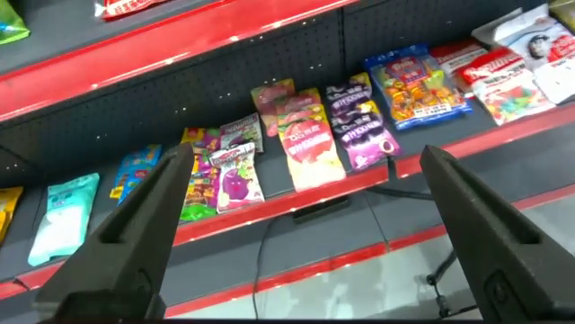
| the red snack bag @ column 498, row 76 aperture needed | 11.7 centimeters |
